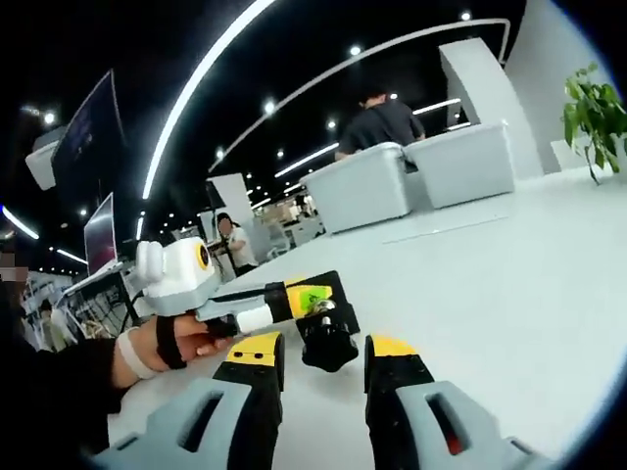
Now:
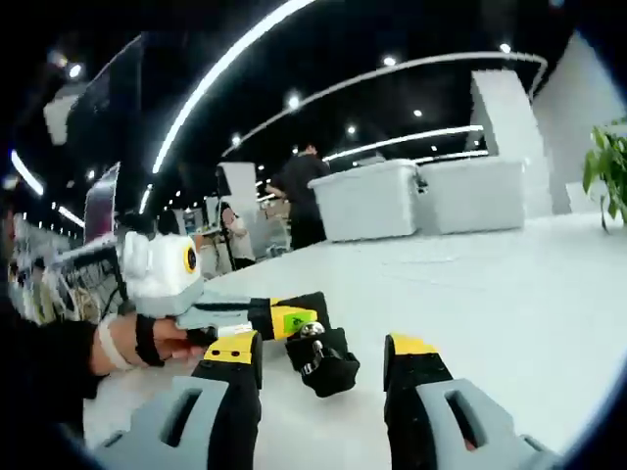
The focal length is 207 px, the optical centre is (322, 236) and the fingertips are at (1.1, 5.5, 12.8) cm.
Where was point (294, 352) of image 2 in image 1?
[305, 328]
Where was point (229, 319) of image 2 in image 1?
[247, 305]
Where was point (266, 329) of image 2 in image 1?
[284, 310]
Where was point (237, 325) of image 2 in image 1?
[255, 308]
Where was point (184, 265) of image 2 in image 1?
[198, 262]
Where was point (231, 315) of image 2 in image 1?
[249, 301]
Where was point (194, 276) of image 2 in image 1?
[208, 272]
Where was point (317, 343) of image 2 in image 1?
[326, 319]
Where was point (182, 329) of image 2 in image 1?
[202, 321]
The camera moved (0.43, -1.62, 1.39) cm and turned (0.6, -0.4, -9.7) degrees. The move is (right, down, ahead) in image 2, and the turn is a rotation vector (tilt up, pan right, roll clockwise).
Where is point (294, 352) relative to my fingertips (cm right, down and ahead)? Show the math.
In image 1: (305, 328)
Lens distortion: too large to triangulate
Depth by eye ≈ 14.1 cm
Right of the camera ≈ -2.2 cm
Down from the camera ≈ 9.0 cm
Offset = (right, down, depth) - fingertips = (-2.2, 9.0, 14.1) - (1.1, 5.5, 12.8) = (-3.3, 3.5, 1.3) cm
If I closed now, would that point be between the fingertips? no
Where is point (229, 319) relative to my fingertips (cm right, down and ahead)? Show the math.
In image 1: (247, 305)
Lens distortion: too large to triangulate
Depth by eye ≈ 15.9 cm
Right of the camera ≈ -8.3 cm
Down from the camera ≈ 7.4 cm
Offset = (right, down, depth) - fingertips = (-8.3, 7.4, 15.9) - (1.1, 5.5, 12.8) = (-9.4, 1.9, 3.1) cm
If I closed now, would that point be between the fingertips? no
